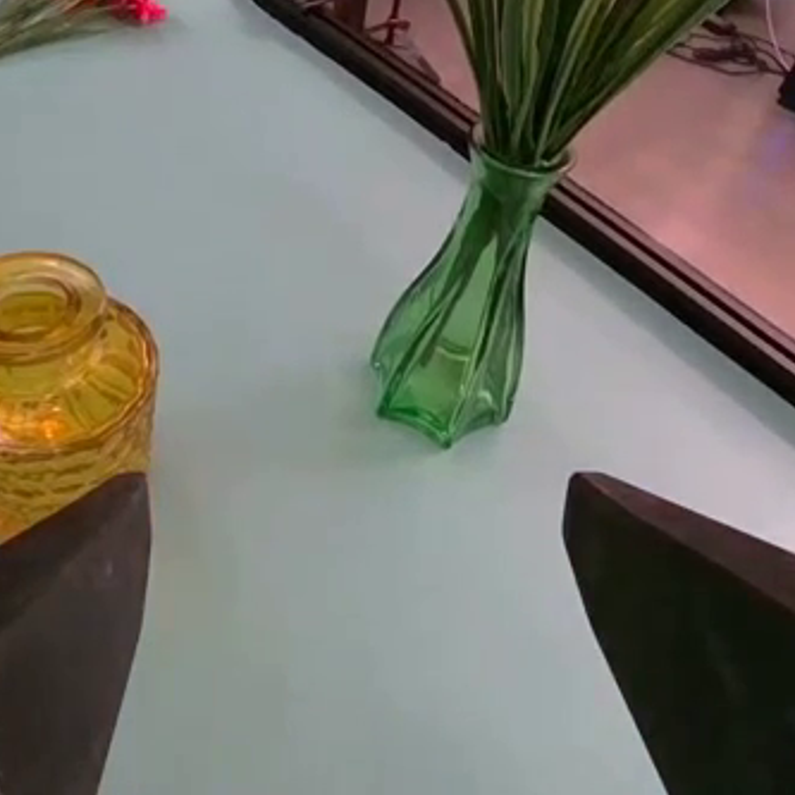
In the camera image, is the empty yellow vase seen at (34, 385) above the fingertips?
yes
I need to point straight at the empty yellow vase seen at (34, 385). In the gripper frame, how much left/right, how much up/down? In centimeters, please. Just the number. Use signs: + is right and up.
(-8.6, -2.4)
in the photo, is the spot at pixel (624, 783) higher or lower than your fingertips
lower
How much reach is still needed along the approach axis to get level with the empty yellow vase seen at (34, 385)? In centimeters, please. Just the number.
10.5
